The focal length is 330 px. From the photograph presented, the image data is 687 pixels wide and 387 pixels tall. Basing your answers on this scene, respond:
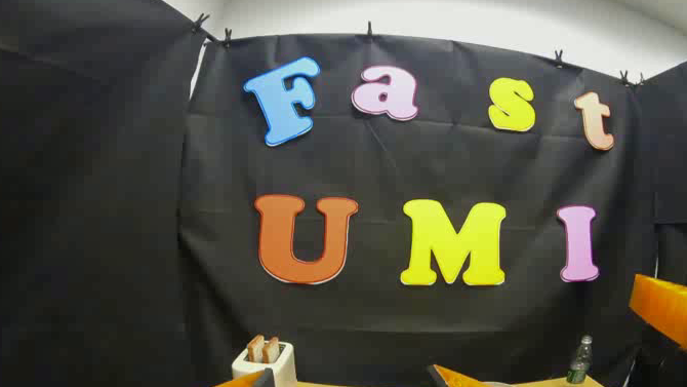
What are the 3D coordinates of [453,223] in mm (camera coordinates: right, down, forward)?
(335, 98, 950)

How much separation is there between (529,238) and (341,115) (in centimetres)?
75.0

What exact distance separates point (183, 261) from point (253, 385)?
3.151 feet

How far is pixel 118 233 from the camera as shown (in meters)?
0.72

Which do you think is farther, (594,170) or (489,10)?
(489,10)

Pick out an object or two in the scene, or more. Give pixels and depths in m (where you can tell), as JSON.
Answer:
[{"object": "white toaster", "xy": [265, 365]}, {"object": "bottle", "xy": [578, 360], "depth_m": 0.579}]

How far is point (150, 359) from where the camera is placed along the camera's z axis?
0.71 metres

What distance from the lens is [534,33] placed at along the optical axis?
1.10 metres

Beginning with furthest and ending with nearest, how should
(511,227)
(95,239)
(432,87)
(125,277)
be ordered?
(432,87) > (511,227) > (125,277) > (95,239)

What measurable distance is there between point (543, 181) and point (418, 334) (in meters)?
0.68

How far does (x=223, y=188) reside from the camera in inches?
39.21

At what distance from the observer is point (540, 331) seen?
84.5 centimetres

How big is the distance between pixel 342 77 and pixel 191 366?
1.21m

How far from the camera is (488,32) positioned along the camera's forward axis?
110.6 cm

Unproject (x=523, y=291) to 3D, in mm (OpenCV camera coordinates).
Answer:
(568, 337, 875)

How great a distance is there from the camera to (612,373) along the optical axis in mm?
739

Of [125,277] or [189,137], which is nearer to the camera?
[125,277]

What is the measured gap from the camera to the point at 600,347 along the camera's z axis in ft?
2.55
